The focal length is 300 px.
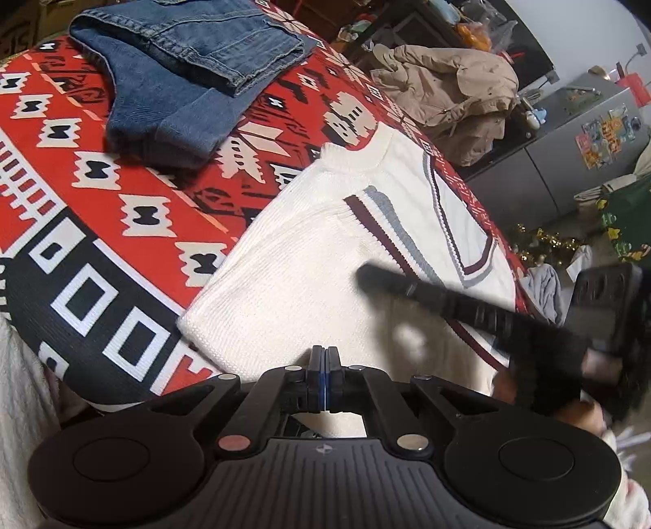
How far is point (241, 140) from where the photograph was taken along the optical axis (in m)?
0.203

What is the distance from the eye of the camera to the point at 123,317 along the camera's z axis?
119mm

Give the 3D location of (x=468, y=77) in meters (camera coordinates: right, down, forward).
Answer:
(0.476, -0.683, 0.746)

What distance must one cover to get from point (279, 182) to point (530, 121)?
1637mm

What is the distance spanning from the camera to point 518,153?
123.6cm

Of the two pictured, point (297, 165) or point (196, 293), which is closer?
point (196, 293)

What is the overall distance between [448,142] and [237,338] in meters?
1.191

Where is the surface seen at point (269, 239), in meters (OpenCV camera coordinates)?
(-0.032, -0.026, 0.176)

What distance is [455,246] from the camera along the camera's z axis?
0.349 meters

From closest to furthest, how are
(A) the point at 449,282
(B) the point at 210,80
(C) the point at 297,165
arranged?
1. (B) the point at 210,80
2. (C) the point at 297,165
3. (A) the point at 449,282

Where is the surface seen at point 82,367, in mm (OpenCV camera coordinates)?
(-106, 36, 97)

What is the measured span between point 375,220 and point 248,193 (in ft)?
0.346

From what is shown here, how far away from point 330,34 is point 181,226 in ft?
5.636

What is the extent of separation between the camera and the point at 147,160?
0.147 metres

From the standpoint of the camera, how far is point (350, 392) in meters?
0.106

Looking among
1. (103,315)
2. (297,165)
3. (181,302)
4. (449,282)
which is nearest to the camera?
(103,315)

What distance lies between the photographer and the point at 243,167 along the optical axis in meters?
0.196

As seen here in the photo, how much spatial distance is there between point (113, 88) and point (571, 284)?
172.1cm

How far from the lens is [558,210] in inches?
52.42

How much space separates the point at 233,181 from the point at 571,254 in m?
1.644

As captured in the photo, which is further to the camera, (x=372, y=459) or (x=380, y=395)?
(x=380, y=395)

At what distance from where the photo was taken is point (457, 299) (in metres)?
0.143

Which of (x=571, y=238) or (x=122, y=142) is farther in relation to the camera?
(x=571, y=238)
